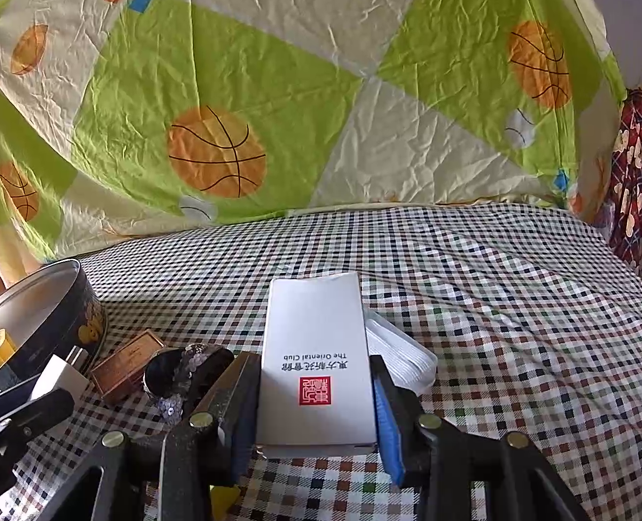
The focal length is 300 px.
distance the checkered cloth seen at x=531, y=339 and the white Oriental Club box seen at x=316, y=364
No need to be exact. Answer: It's about 19 centimeters.
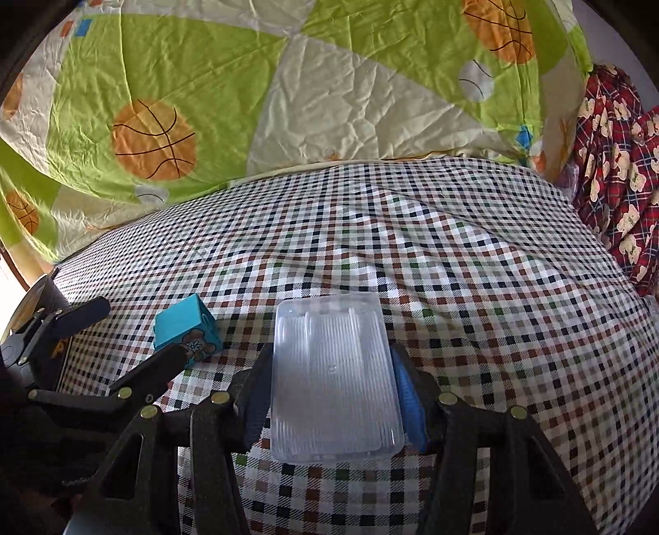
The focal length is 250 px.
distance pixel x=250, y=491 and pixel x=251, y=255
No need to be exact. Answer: It's about 19 centimeters.
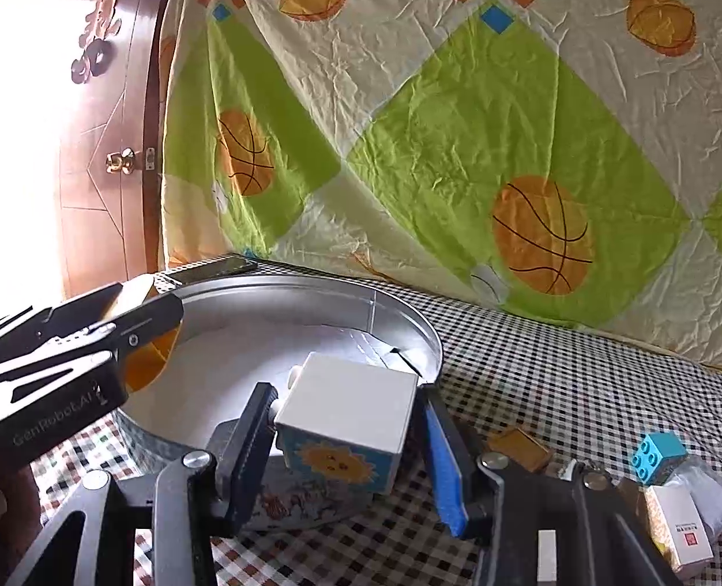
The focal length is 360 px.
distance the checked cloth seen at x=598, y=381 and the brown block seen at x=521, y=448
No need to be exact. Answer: It's about 20 centimeters.
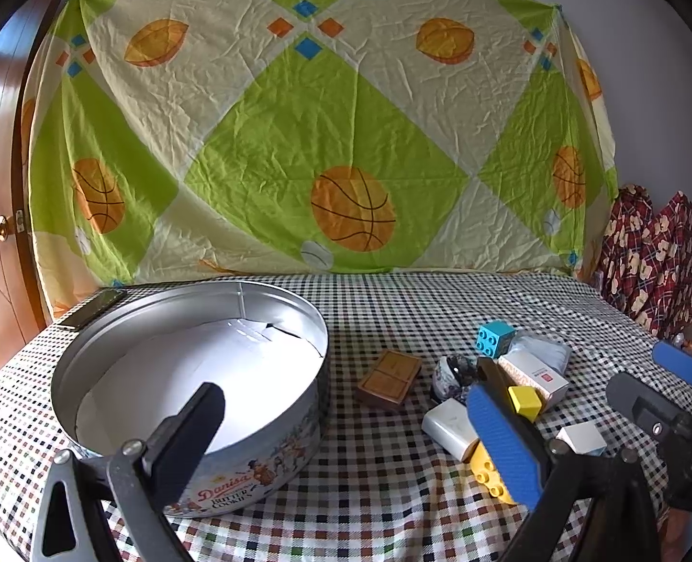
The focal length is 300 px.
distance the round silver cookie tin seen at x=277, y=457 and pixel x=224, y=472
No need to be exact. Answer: It's about 4 centimeters.
